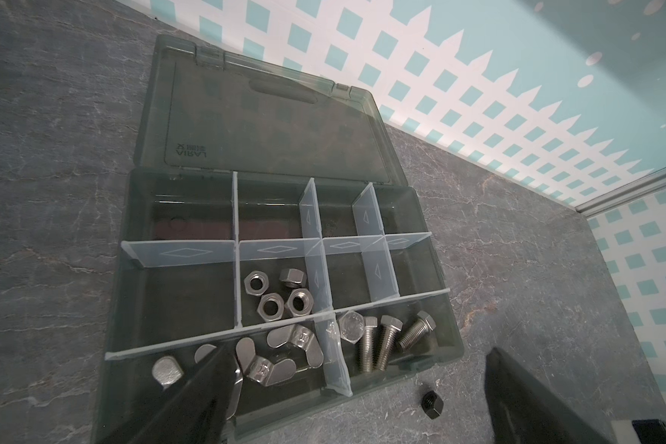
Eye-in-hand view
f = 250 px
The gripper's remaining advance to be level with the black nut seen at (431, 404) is 9.7 cm.
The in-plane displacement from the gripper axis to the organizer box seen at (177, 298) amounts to 15.2 cm left and 6.7 cm down.
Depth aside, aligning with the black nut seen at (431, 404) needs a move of 8.2 cm right and 20.0 cm down.
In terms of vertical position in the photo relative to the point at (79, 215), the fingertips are further down.
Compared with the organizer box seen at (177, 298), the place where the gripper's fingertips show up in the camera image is lower.
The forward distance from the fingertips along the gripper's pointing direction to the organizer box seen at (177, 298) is 10.6 cm.
